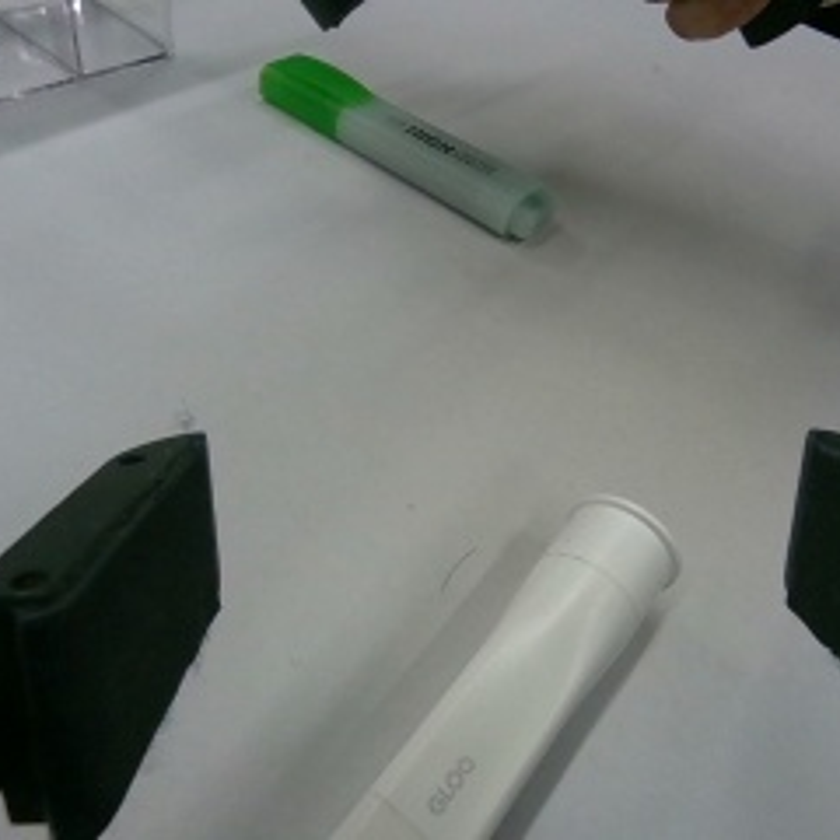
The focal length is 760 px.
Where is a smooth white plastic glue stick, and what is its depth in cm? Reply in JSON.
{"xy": [442, 796], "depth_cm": 12.1}
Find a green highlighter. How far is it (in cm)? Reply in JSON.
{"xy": [306, 89], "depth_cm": 27.6}
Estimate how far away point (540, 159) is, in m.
0.300
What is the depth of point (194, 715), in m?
0.141
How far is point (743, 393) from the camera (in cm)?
23.1
